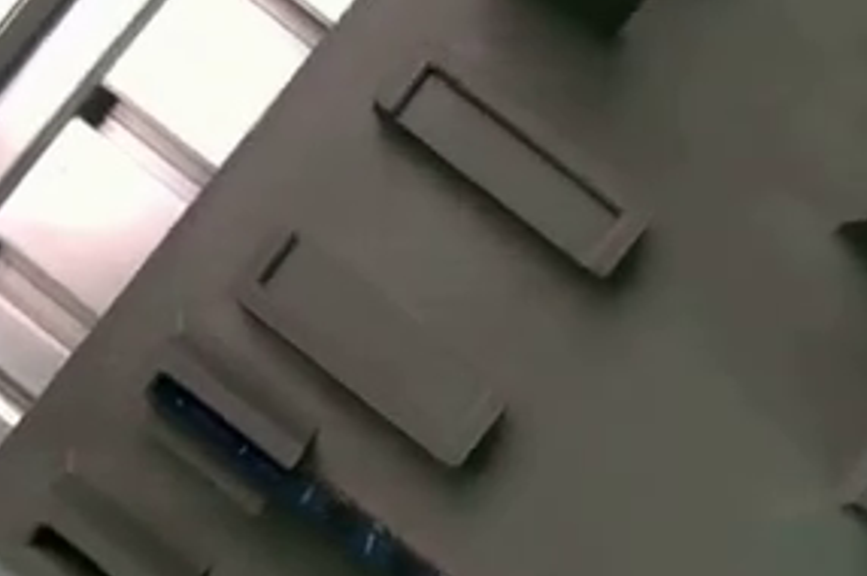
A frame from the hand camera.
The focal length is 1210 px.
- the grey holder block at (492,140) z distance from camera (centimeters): 23.9
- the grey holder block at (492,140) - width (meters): 0.017
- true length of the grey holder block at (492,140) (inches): 2.2
